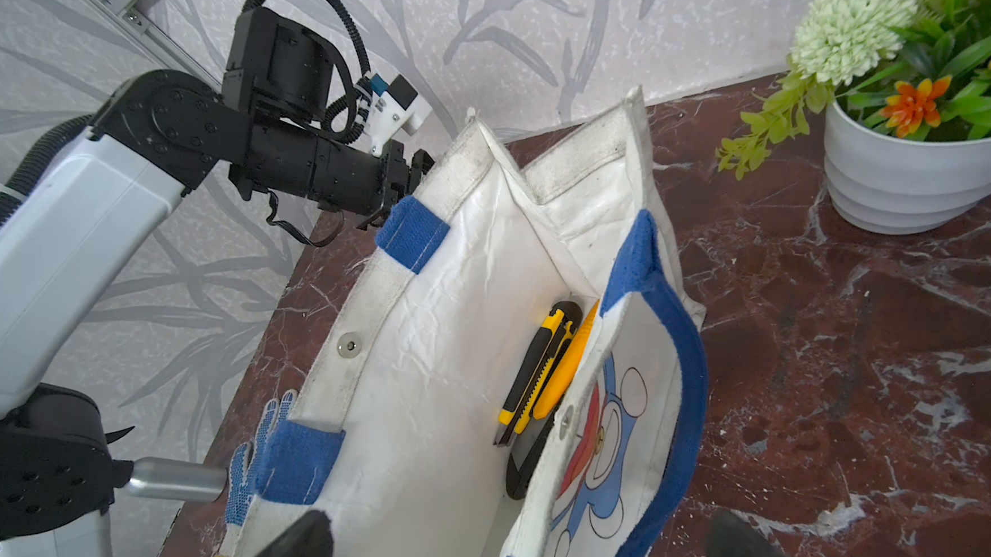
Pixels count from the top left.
Nearer to the end effector: the white pouch near 439,325 or the yellow-and-black cutter near 555,332?
the white pouch

Along the gripper's forward direction, how far do the fingertips have left to the white flower pot near 903,186?
21.9 cm

For a straight-on approach to the white flower pot near 903,186, what lateral and vertical repositioning does the gripper need first?
right 27.5 cm; up 4.1 cm

